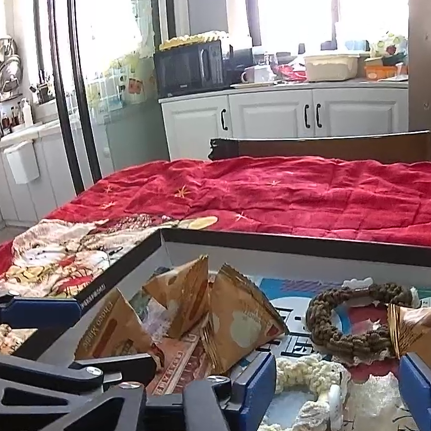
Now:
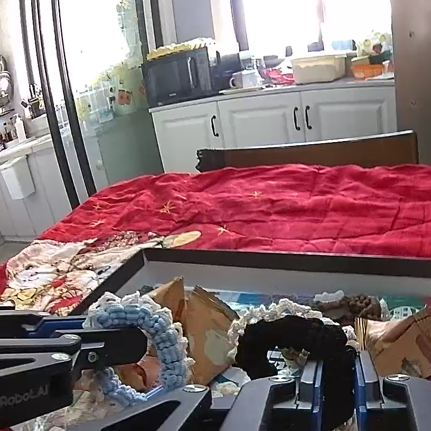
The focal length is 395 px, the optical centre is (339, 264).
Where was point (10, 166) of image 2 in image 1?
[15, 150]
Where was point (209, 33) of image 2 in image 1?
[222, 26]
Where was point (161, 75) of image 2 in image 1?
[172, 66]
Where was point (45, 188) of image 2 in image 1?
[49, 173]
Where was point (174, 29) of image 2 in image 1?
[187, 21]
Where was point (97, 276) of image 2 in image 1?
[109, 257]
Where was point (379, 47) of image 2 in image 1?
[393, 49]
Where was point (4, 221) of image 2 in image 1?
[6, 204]
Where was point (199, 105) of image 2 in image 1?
[209, 98]
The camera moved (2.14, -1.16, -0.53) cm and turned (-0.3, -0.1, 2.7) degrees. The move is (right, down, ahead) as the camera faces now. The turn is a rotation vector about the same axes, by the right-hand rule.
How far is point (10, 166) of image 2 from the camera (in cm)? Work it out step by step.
Same point in image 1: (15, 150)
Lens distortion: too large to triangulate
Depth by eye ≈ 200.8 cm
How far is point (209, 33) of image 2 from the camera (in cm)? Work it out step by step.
Same point in image 1: (222, 26)
Lens distortion: too large to triangulate
Depth by eye ≈ 194.5 cm
